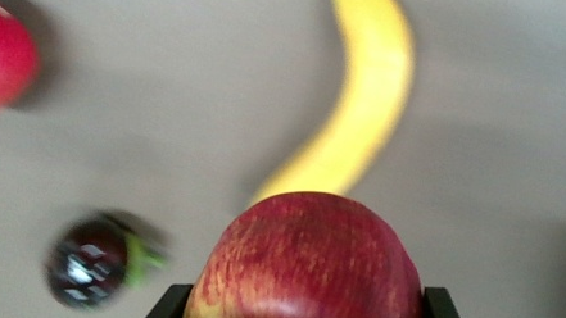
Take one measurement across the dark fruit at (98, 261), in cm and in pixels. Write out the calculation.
Real span ≈ 5.4 cm
Opposite edges: (74, 224), (118, 290)
Span in pixels = √((118 − 74)² + (290 − 224)²) = 79 px
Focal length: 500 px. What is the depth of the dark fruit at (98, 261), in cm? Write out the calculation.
Depth = focal length × real span ÷ span in pixels = 500 × 5.4 ÷ 79 = 34.2 cm
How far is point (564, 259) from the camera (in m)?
0.39
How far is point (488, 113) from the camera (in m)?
0.35
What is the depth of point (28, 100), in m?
0.34
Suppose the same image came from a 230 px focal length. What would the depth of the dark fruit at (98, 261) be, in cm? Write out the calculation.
Depth = focal length × real span ÷ span in pixels = 230 × 5.4 ÷ 79 = 15.7 cm
